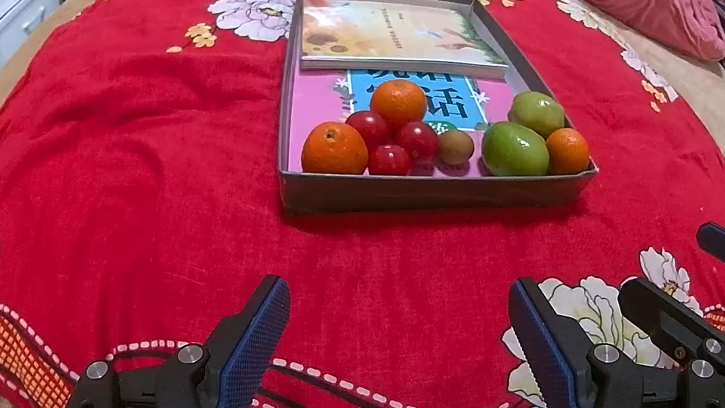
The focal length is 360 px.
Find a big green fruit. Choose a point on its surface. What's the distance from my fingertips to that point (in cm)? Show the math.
Where the fingertips would meet: pixel (402, 279), depth ~ 13.1 cm
Big green fruit: pixel (514, 149), depth ~ 23.0 cm
Ahead = object depth - fingertip depth = 23.0 - 13.1 = 9.9 cm
Right of the fingertips ~ 7.5 cm
Down from the fingertips ~ -5.9 cm
Total distance = sqrt(ahead**2 + right**2 + down**2) = sqrt(9.9**2 + 7.5**2 + (-5.9)**2) = 13.8 cm
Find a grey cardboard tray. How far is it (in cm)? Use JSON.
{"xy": [305, 194], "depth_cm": 19.9}
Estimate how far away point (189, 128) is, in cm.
24.0
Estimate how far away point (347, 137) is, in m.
0.20
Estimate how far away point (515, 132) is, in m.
0.24
